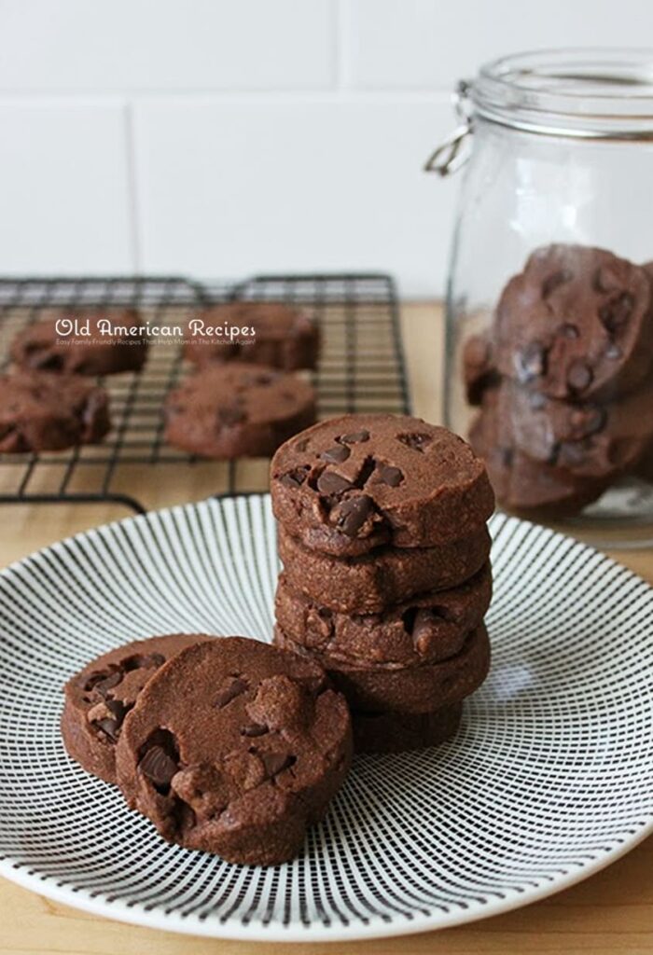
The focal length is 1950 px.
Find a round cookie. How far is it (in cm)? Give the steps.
Pixel: (235, 750)
Edge pixels: (118, 782), (348, 717)
Size in the image = sqrt((348 - 118)^2 + (782 - 717)^2) = 239 px
True size: about 6.3 cm
Distance from the camera = focal length * true size / size in the image = 1950 * 6.3 / 239 = 51.4 cm
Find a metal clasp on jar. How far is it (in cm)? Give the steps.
Pixel: (456, 138)
Edge pixels: (443, 175), (471, 83)
Size in the image = sqrt((471 - 443)^2 + (175 - 83)^2) = 96 px
True size: about 3.4 cm
Distance from the camera = focal length * true size / size in the image = 1950 * 3.4 / 96 = 69.1 cm
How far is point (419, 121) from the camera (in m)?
0.857
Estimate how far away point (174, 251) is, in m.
0.892
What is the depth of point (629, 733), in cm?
55.4
